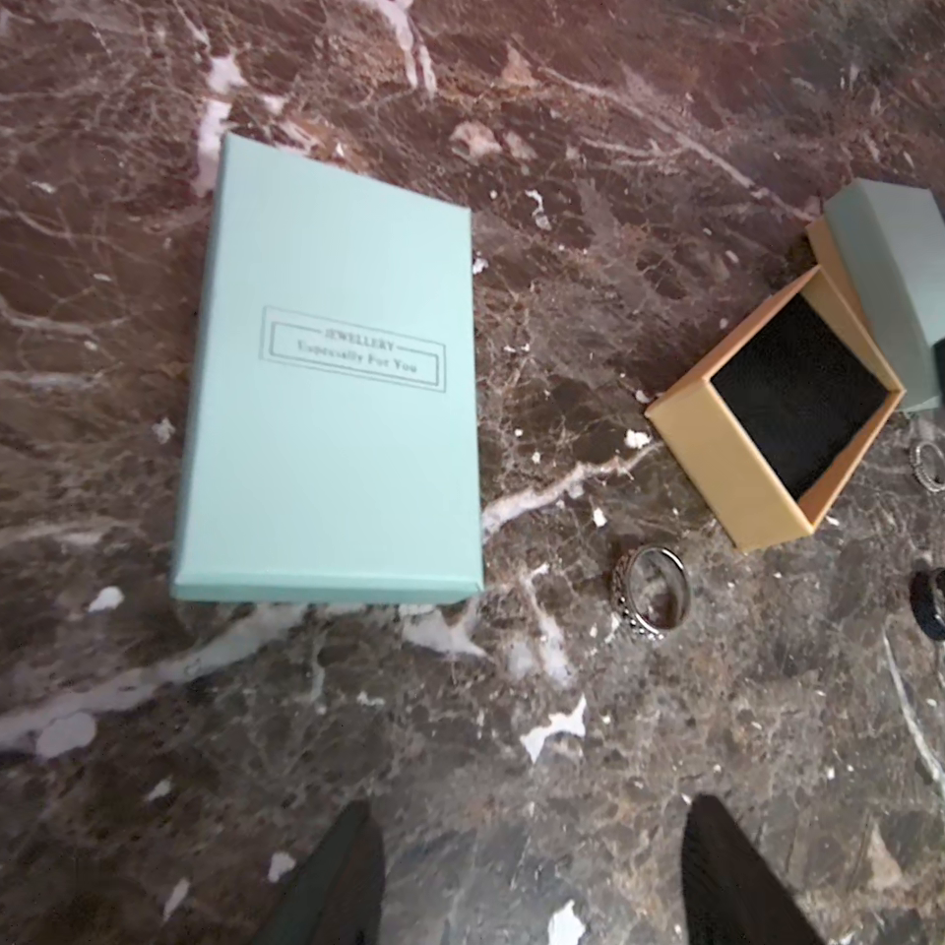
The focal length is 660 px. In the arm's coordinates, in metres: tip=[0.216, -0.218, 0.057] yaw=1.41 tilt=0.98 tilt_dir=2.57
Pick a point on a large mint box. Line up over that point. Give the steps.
Large mint box: pixel (330, 373)
Spot straight below the gripper: (413, 812)
Error right in the picture ≈ -0.031 m
Error up in the picture ≈ 0.069 m
Picture right, in the arm's axes = (cos(yaw), sin(yaw)) = (cos(1.41), sin(1.41)) = (0.160, 0.987)
Picture up, in the arm's axes = (-sin(yaw), cos(yaw)) = (-0.987, 0.160)
Move = error right × picture right + error up × picture up = -0.031 × (0.160, 0.987) + 0.069 × (-0.987, 0.160) = (-0.073, -0.020) m
New position = tip + move = (0.216, -0.218) + (-0.073, -0.020) = (0.143, -0.238) m
Distance to move = √((-0.073)² + (-0.020)²) = 0.076 m
Lined up to begin with (within 0.02 m)? 0.076 ≥ 0.02, so no
